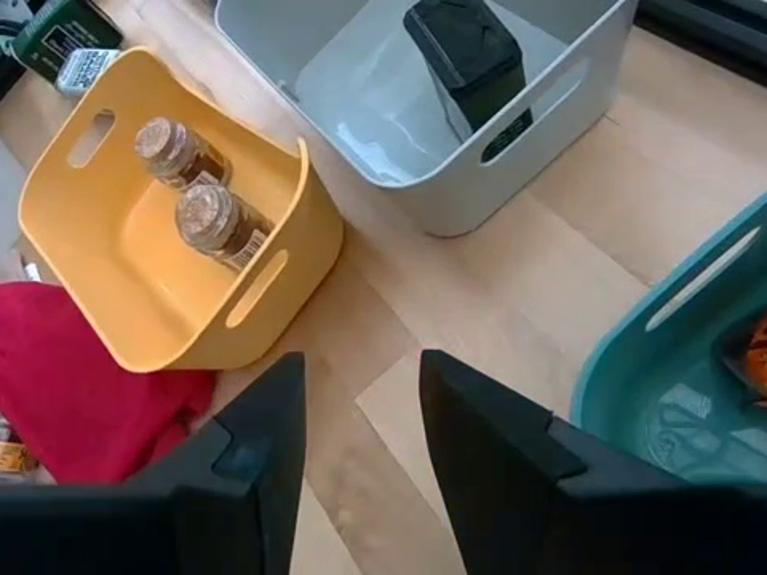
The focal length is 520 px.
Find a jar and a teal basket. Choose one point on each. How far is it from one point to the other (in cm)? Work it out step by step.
Jar: pixel (222, 226), depth ~ 29.4 cm
Teal basket: pixel (662, 401), depth ~ 21.3 cm
Gap in the image plane ~ 21.2 cm
Depth gap = 29.4 - 21.3 = 8.1 cm
Distance = sqrt(gap in the image plane**2 + depth gap**2) = sqrt(21.2**2 + 8.1**2) = 22.7 cm
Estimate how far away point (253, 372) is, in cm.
31.8
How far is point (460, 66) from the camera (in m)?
0.21
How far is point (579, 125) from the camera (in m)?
0.26
